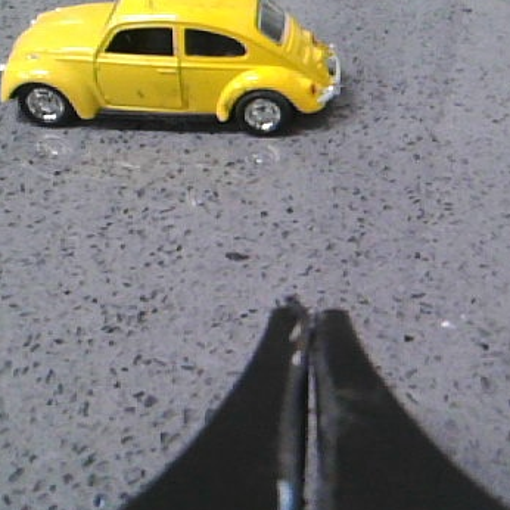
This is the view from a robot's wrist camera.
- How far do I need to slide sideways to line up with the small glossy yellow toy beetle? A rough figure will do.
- Left: 36 mm.
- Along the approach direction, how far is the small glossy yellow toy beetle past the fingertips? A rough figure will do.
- ~120 mm.
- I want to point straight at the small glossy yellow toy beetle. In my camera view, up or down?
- Up.
